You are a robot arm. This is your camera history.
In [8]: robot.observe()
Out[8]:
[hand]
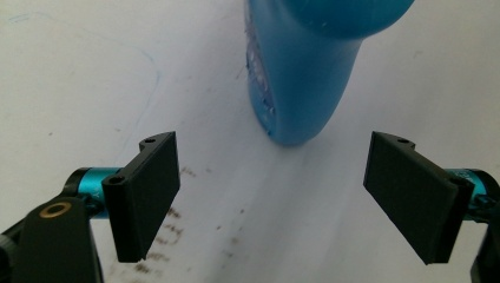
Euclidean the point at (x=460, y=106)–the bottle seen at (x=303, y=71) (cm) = 18
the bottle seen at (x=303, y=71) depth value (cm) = 11
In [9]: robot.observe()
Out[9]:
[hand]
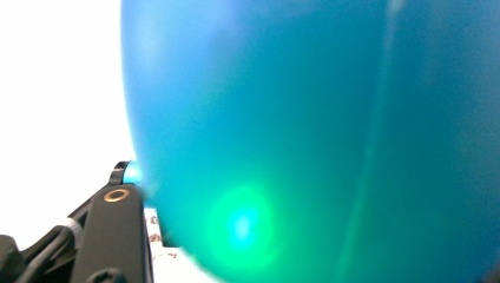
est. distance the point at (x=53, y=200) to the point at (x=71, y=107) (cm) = 8
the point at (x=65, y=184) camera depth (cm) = 18
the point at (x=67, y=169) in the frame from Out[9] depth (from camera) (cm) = 19
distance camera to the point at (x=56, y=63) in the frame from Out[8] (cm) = 24
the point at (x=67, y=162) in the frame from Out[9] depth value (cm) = 19
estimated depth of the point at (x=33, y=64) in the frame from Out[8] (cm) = 24
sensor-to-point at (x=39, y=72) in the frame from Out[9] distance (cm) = 24
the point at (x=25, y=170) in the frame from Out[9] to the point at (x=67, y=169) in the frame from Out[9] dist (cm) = 3
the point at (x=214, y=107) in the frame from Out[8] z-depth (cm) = 22
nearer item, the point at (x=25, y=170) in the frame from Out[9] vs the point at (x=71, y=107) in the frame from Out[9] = point at (x=25, y=170) in the frame from Out[9]
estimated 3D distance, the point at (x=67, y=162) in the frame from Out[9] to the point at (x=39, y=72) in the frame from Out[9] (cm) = 11
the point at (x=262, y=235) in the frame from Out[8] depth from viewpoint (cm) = 19
